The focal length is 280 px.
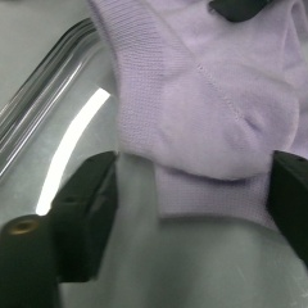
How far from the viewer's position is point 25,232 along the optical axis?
62mm

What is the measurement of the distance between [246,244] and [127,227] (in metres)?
0.05

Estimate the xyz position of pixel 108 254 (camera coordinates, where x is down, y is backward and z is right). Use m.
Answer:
(0.038, -0.106, -0.017)

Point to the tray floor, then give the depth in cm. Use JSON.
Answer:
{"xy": [22, 189], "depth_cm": 11.0}

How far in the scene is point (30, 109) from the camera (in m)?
0.12

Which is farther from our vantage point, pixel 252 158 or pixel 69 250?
pixel 252 158

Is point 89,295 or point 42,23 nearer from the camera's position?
point 89,295

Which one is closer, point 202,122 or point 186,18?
point 202,122

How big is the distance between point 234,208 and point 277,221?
0.01 meters

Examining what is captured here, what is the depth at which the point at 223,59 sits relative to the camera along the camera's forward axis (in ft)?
0.37

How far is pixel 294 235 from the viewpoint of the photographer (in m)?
0.08

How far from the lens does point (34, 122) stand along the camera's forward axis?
11.8 centimetres

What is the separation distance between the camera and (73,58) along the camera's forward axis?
129 millimetres

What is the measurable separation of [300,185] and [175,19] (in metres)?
0.08

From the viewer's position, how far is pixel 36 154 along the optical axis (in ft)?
0.38

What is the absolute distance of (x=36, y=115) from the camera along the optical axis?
11.9cm

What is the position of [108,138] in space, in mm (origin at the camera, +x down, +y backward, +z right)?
(-7, -120, -19)

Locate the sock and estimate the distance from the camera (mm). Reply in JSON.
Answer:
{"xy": [229, 109], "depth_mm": 96}

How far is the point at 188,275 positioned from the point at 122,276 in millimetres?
25
